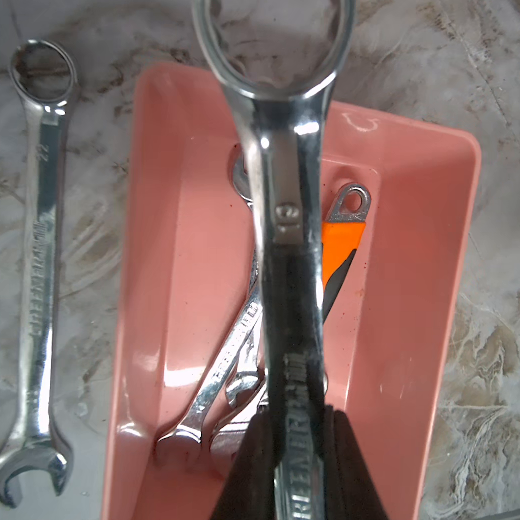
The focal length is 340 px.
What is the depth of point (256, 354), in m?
0.23
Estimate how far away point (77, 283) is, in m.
0.20
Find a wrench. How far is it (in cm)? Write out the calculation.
Location: (37, 448)
Edges: (30, 469), (52, 42)
Size in the image = sqrt((52 - 30)^2 + (469 - 42)^2) = 428 px
True size ≈ 23.6 cm
Distance from the camera = focal length * true size / size in the image = 340 * 23.6 / 428 = 18.7 cm
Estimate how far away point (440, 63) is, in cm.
24.1
